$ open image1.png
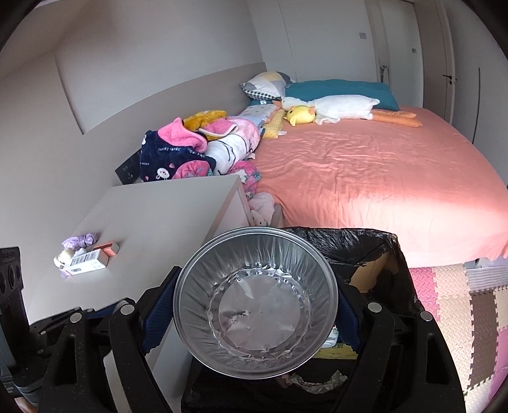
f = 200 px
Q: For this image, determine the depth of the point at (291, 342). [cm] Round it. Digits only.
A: 9
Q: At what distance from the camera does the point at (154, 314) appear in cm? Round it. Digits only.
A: 7
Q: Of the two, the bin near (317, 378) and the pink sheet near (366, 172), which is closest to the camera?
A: bin
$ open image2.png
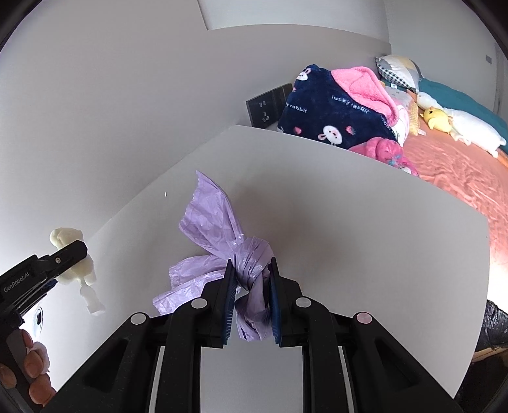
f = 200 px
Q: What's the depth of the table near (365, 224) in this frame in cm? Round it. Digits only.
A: 18
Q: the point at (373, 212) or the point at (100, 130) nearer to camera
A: point at (373, 212)
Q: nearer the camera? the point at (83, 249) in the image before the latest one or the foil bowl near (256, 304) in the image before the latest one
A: foil bowl near (256, 304) in the image before the latest one
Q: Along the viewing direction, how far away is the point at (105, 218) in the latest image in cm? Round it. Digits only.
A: 27
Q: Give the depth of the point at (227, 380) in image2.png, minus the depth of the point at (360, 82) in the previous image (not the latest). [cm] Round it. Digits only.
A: -132
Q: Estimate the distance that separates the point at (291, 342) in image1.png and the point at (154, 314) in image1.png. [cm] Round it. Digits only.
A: 7
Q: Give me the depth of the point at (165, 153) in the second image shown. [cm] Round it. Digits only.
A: 32
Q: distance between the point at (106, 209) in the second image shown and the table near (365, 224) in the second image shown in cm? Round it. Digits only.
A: 37
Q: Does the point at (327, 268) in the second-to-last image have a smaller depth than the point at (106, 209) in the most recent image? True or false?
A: true
